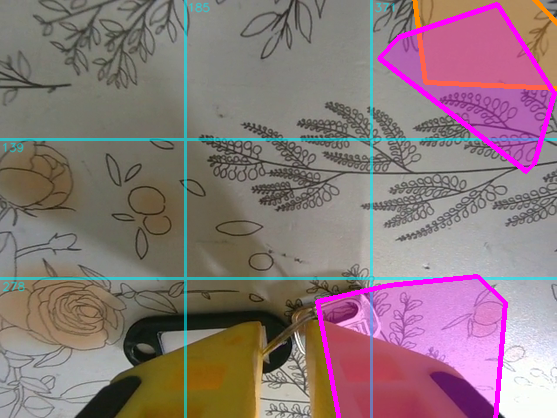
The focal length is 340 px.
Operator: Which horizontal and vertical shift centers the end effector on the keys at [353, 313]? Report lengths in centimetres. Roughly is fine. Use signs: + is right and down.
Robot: (+2, +0)
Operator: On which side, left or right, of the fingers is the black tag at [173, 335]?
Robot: left
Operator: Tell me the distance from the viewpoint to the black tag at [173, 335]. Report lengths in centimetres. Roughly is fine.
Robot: 10
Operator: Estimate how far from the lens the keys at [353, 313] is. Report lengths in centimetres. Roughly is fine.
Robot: 10
